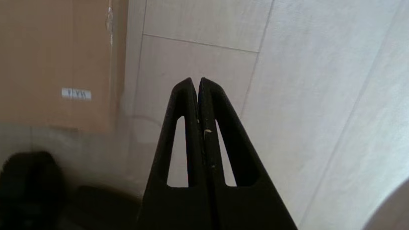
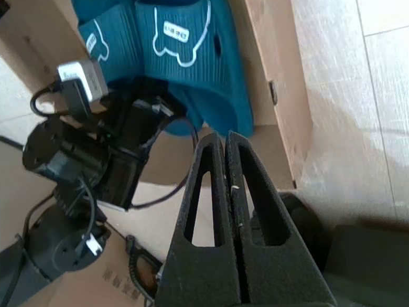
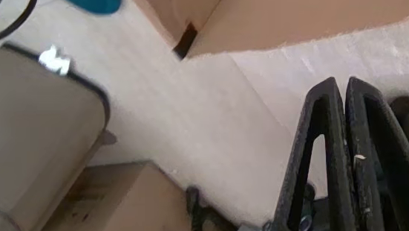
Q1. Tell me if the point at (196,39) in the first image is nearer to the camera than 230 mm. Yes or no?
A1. No.

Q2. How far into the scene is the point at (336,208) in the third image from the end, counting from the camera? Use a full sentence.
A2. The point at (336,208) in the third image from the end lies at roughly 704 mm from the camera.

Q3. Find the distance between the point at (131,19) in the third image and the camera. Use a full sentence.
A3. The camera sees the point at (131,19) in the third image at a depth of 814 mm.

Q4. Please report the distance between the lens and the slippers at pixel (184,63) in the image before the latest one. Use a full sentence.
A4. The camera sees the slippers at pixel (184,63) in the image before the latest one at a depth of 383 mm.

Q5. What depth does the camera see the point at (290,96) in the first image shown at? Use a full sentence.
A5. The point at (290,96) in the first image shown lies at roughly 586 mm from the camera.

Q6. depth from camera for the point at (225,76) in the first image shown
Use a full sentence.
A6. Relative to the camera, the point at (225,76) in the first image shown sits at a depth of 568 mm.

